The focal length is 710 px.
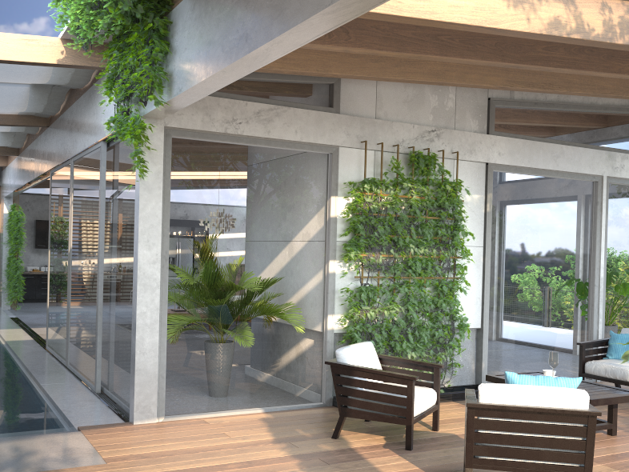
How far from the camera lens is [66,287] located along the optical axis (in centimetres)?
945

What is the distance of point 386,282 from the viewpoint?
754 centimetres

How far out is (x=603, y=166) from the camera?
9119 mm

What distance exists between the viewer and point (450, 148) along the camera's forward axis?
7923 mm

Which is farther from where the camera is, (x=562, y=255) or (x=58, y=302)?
(x=58, y=302)

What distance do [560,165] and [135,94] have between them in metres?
5.23

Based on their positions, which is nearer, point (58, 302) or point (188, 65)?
point (188, 65)

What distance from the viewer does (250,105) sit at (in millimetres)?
6767

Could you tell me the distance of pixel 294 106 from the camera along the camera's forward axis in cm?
701

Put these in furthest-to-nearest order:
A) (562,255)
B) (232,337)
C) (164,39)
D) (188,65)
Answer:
(562,255) > (232,337) > (164,39) > (188,65)

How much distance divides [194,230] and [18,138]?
8.50 metres

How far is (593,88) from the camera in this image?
8.30 m

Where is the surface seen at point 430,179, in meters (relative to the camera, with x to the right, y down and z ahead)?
(1.25, -0.61, 7.66)

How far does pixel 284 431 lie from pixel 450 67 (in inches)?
156

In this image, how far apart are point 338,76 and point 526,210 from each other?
317cm

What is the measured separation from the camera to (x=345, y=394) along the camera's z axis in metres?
5.87

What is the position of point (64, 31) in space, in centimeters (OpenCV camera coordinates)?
(-243, -198, 696)

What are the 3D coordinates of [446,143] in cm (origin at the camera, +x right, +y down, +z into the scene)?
(147, -102, 790)

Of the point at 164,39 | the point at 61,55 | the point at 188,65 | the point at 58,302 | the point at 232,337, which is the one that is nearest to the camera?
the point at 188,65

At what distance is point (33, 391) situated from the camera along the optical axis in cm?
793

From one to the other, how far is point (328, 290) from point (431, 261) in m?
1.21

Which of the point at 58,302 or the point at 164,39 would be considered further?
the point at 58,302

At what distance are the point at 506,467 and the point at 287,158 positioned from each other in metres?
3.70
